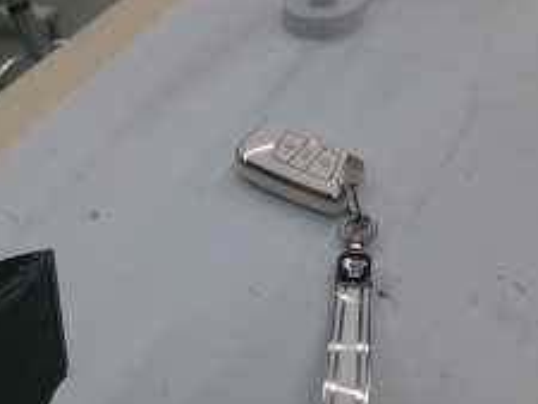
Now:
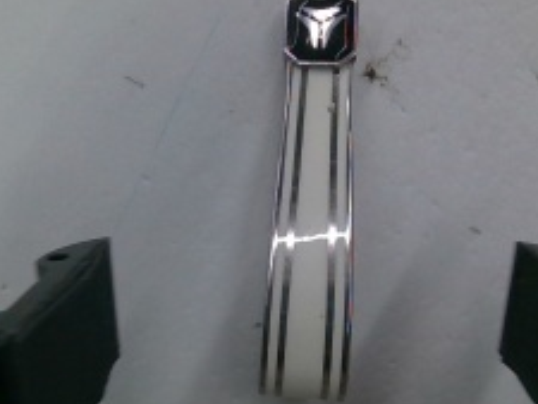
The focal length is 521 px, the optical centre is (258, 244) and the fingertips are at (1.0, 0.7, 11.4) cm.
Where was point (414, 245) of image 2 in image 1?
[409, 383]
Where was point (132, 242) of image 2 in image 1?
[244, 372]
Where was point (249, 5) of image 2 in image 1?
[317, 260]
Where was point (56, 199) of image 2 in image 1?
[204, 346]
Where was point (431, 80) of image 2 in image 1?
[415, 298]
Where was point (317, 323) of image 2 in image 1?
[351, 393]
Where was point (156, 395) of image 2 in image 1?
out of view
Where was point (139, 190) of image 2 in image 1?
[251, 344]
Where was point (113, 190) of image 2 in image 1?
[237, 343]
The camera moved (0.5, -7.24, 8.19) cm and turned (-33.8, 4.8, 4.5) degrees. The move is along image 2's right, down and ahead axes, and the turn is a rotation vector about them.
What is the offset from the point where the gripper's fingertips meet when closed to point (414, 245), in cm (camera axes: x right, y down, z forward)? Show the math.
In image 1: (409, 383)
Lens distortion: small
With the camera's turn undone = (409, 383) rotated by (33.8, -4.8, -4.5) degrees = (363, 56)
Parallax in y = 56 - 245 = -189 px
Pixels from centre = 56 - 244 = -188 px
Depth = (focal length * move down - pixels from centre * move ahead) / parallax = (521 * (-7.24) - (-188) * 8.19) / (-189) = (-3772.04 - (-1539.72)) / (-189) = -2232.32 / (-189) = 11.8 cm
Right of the camera = (x - centre x) * depth / focal length = (414 - 258) * 11.8 / 521 = 3.5 cm
Down from the camera = (y - centre y) * depth / focal length = (245 - 244) * 11.8 / 521 = 0.0 cm
Offset = (right, down, depth) - fingertips = (3.5, 0.0, 11.8) - (1.0, 0.7, 11.4) = (2.5, -0.7, 0.4) cm
Would the fingertips close on that exact spot? maybe
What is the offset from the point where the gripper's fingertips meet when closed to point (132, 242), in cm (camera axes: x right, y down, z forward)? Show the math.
In image 1: (244, 372)
Lens distortion: small
With the camera's turn undone = (244, 372) rotated by (33.8, -4.8, -4.5) degrees = (195, 57)
Parallax in y = 57 - 242 = -185 px
Pixels from centre = 57 - 244 = -187 px
Depth = (focal length * move down - pixels from centre * move ahead) / parallax = (521 * (-7.24) - (-187) * 8.19) / (-185) = (-3772.04 - (-1531.53)) / (-185) = -2240.51 / (-185) = 12.1 cm
Right of the camera = (x - centre x) * depth / focal length = (132 - 258) * 12.1 / 521 = -2.9 cm
Down from the camera = (y - centre y) * depth / focal length = (242 - 244) * 12.1 / 521 = 0.0 cm
Offset = (right, down, depth) - fingertips = (-2.9, 0.0, 12.1) - (1.0, 0.7, 11.4) = (-3.9, -0.7, 0.7) cm
Would the fingertips close on that exact spot? maybe
